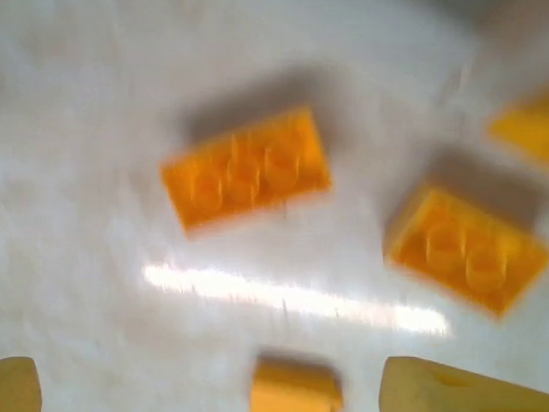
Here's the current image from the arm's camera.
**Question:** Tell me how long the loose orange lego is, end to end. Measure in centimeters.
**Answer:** 6.3 cm

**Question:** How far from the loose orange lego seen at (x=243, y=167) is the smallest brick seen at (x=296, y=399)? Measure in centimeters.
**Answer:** 11.4 cm

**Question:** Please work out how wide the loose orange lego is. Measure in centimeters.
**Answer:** 3.2 cm

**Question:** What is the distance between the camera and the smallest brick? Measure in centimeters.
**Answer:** 21.9 cm

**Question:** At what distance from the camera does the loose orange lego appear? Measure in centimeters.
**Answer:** 18.4 cm

